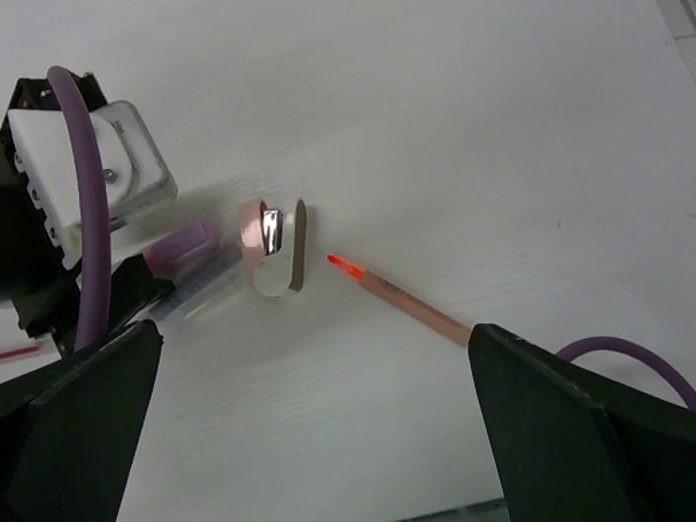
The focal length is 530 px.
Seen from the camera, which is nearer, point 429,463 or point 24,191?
point 24,191

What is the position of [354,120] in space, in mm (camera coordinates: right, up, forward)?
(4, 94, 355)

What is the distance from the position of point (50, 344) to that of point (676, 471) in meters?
0.395

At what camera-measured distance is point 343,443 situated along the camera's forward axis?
1.064 ft

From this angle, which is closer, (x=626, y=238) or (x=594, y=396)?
(x=594, y=396)

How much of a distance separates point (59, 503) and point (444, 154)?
0.973 feet

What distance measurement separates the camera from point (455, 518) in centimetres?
31.2

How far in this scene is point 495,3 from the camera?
35.1 centimetres

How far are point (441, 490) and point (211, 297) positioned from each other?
188 mm

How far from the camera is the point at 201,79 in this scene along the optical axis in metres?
0.379

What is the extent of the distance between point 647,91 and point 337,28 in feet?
0.657

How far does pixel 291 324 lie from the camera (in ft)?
1.118

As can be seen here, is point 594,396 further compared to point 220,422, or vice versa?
point 220,422

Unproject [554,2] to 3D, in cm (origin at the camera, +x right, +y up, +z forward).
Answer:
(13.2, 16.6, 34.5)

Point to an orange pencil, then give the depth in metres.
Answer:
(402, 298), 0.325 metres

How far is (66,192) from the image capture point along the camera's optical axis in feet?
0.645

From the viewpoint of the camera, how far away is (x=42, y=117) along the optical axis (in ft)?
0.644

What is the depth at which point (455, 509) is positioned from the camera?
0.310 m
